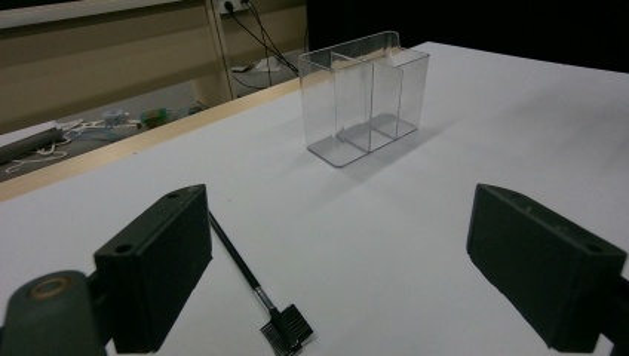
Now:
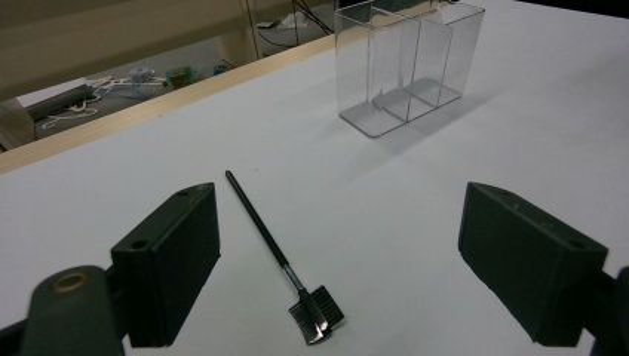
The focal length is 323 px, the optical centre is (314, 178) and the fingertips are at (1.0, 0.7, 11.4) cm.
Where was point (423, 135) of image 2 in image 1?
[384, 164]
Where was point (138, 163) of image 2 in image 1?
[111, 198]
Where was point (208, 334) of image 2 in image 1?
out of view
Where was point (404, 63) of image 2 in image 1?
[362, 100]
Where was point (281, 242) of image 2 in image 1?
[253, 266]
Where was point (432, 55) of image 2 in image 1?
[387, 93]
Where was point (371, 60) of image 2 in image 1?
[333, 98]
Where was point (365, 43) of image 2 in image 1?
[327, 84]
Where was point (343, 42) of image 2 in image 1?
[308, 83]
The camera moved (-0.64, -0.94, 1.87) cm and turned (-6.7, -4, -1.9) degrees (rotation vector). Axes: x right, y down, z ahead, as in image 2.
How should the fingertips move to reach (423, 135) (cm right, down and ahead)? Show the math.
Match in image 1: (384, 164)
Lens distortion: small
Corrected for the turn = (384, 164) rotated by (6.7, 4, 1.9) degrees = (410, 128)
Shift in x = 410 − 423 = -13 px
Pixels from centre = 410 − 314 = 96 px
Depth = (focal length × move right − pixels from centre × move ahead) ÷ shift = (323 × (-0.64) − 96 × 1.87) ÷ (-13) = (-206.72 − 179.52) ÷ (-13) = -386.24 ÷ (-13) = 29.7 cm
Right of the camera = (x − centre x) × depth ÷ focal length = (423 − 314) × 29.7 ÷ 323 = 10.0 cm
Down from the camera = (y − centre y) × depth ÷ focal length = (135 − 178) × 29.7 ÷ 323 = -4.0 cm
Offset = (right, down, depth) − fingertips = (10.0, -4.0, 29.7) − (1.0, 0.7, 11.4) = (9.0, -4.7, 18.3) cm
Is that point where the fingertips would close? no
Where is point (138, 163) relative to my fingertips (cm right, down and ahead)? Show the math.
Match in image 1: (111, 198)
Lens distortion: small
Corrected for the turn = (111, 198) rotated by (6.7, 4, 1.9) degrees = (141, 154)
Shift in y = 154 − 163 = -9 px, too small to triangulate
Depth by eye ≈ 30.3 cm
Right of the camera = (x − centre x) × depth ÷ focal length = (138 − 314) × 30.3 ÷ 323 = -16.5 cm
Down from the camera = (y − centre y) × depth ÷ focal length = (163 − 178) × 30.3 ÷ 323 = -1.4 cm
Offset = (right, down, depth) − fingertips = (-16.5, -1.4, 30.3) − (1.0, 0.7, 11.4) = (-17.5, -2.1, 18.9) cm
Is that point where the fingertips would close? no
